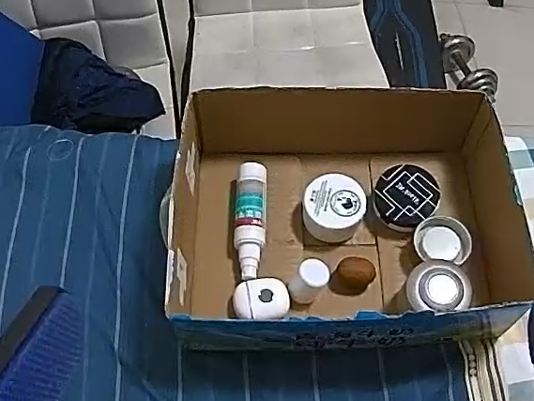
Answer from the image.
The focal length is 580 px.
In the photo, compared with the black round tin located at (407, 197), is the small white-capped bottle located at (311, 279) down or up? down
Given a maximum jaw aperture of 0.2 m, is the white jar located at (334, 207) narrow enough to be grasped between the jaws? yep
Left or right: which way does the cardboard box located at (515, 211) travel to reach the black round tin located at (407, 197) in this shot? left
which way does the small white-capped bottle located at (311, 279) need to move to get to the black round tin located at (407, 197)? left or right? right
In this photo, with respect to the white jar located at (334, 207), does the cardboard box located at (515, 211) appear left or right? right
